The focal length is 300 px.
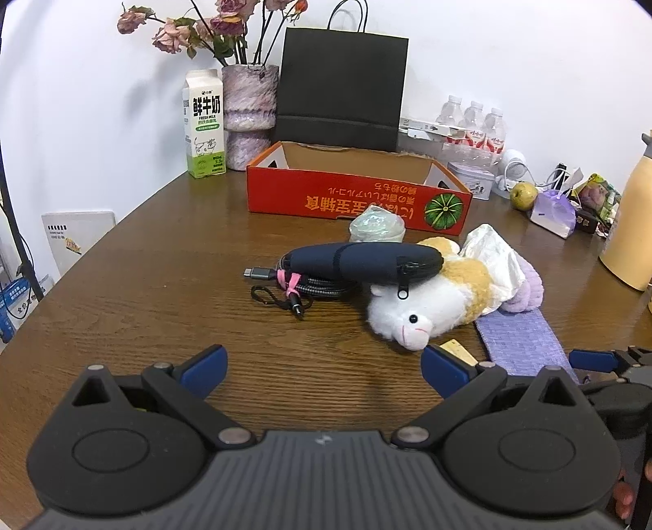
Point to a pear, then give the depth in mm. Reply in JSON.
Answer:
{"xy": [524, 195], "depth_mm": 571}

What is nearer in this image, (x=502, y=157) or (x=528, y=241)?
(x=528, y=241)

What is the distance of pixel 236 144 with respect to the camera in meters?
0.603

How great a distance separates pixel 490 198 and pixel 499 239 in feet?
1.460

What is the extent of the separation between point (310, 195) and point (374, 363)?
0.267 meters

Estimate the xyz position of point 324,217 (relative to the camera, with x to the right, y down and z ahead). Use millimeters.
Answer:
(0, -79, 436)

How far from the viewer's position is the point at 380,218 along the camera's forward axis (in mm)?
322

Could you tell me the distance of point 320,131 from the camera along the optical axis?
0.583 metres

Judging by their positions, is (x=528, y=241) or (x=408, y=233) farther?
(x=528, y=241)

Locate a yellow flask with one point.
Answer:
(633, 237)

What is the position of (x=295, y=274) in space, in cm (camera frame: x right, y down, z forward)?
(-2.6, 0.2, 27.5)

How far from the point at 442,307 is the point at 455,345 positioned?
0.035 meters

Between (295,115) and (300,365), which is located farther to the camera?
(295,115)

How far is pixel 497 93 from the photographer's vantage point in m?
0.596

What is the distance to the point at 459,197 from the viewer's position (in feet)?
1.300

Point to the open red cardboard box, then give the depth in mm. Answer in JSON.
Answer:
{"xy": [359, 199], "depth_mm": 414}

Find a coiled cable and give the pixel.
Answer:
[302, 286]

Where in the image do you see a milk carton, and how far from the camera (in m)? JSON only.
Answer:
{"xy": [203, 126], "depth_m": 0.534}

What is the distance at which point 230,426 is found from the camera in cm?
6.3

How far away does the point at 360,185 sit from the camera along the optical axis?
402 mm

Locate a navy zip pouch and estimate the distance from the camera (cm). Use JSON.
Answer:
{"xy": [362, 263], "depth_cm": 22.8}

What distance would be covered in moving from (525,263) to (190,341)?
1.108ft

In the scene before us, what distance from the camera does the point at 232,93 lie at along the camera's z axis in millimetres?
528
